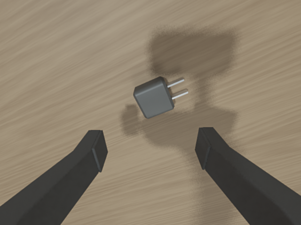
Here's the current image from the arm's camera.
**How far are the gripper fingertips from the charger at pixel (156, 96)? No need to be exact. Reply in plain English.**
About 0.05m from the charger at pixel (156, 96).

